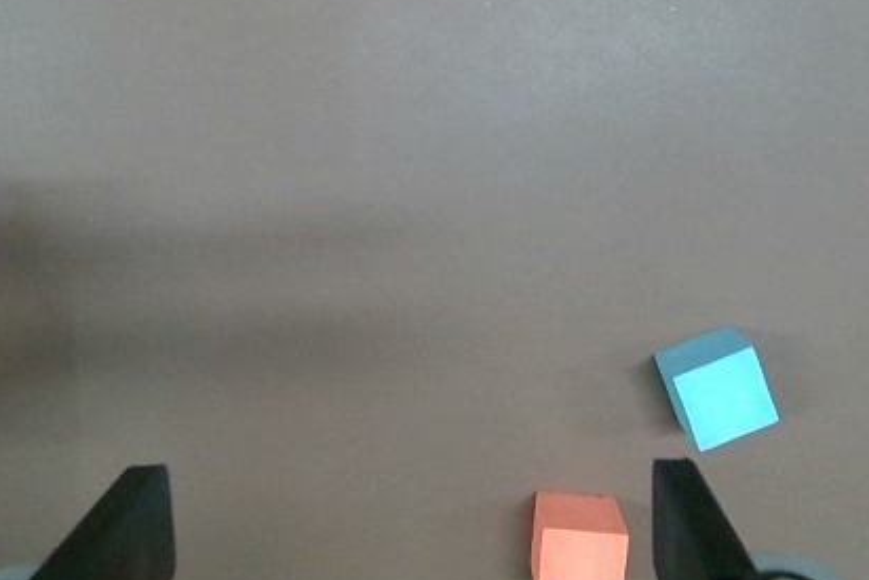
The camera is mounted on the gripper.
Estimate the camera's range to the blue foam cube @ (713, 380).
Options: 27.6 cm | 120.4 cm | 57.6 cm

57.6 cm

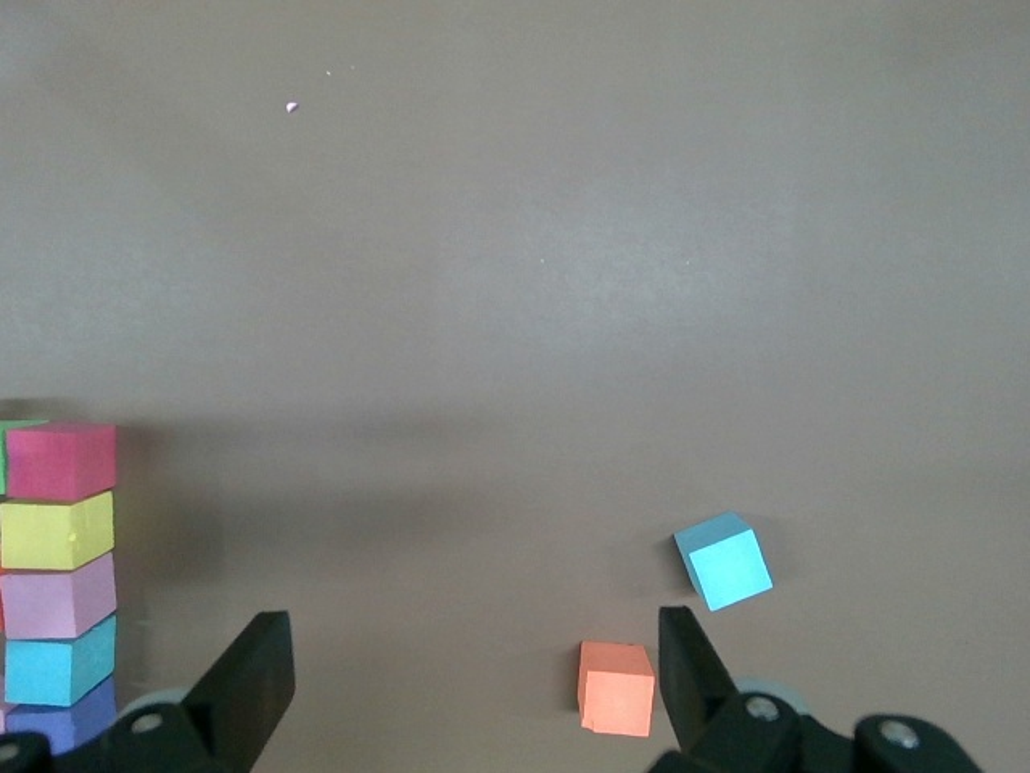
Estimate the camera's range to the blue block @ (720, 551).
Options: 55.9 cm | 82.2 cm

55.9 cm

